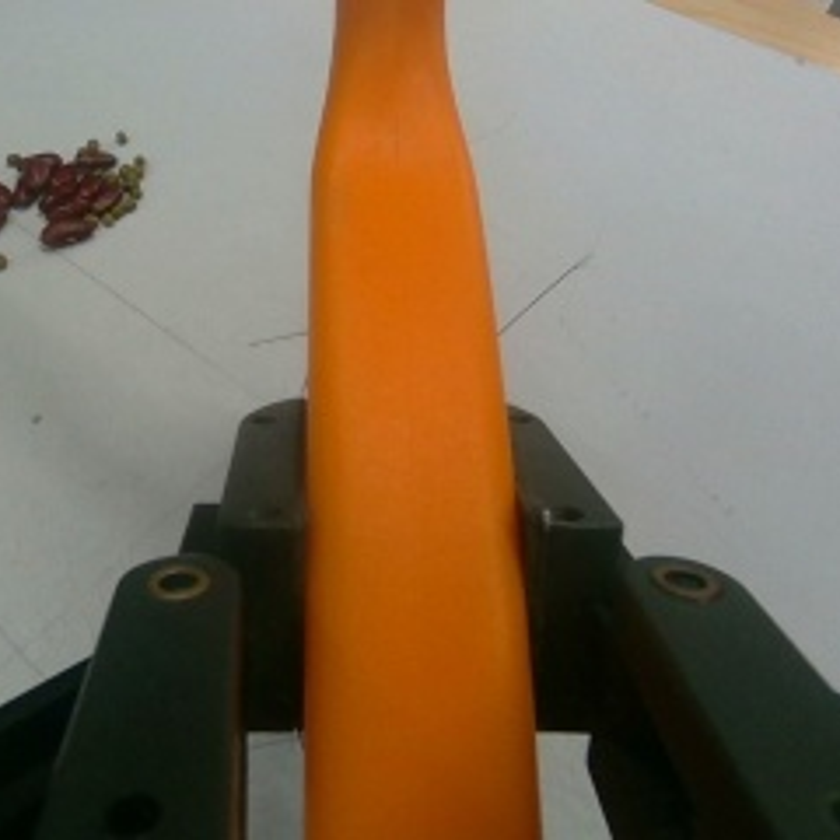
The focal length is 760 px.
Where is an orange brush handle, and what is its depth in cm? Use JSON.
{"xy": [418, 715], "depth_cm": 7.1}
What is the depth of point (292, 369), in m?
0.23
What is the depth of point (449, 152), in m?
0.11
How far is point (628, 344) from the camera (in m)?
0.24
